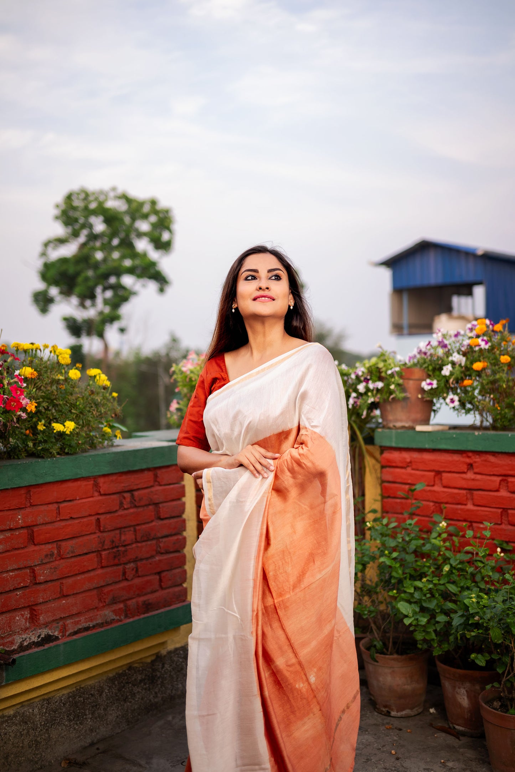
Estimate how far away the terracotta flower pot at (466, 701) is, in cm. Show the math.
Edges: (436, 656), (483, 734)
Physical span ~ 42.8 cm
Span in the image = sqrt((483 - 436)**2 + (734 - 656)**2) = 91 px
Focal length ~ 630 px
Distance = focal length * physical span / span in the image = 630 * 42.8 / 91 = 296.3 cm
